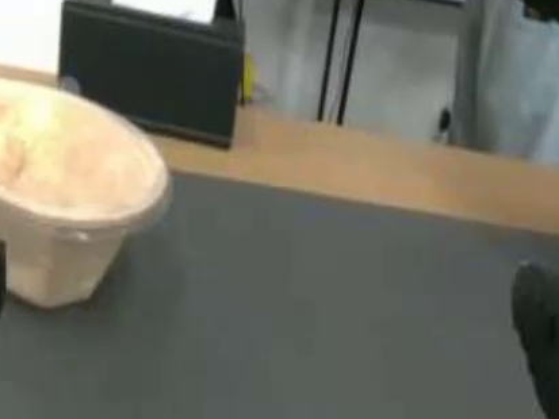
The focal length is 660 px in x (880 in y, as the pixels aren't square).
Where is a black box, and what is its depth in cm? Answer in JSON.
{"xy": [168, 72], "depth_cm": 71.9}
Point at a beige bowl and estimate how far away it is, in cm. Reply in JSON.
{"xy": [52, 173], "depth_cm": 48.9}
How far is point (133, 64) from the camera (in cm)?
71.8
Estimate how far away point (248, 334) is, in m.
0.434
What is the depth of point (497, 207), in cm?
75.4
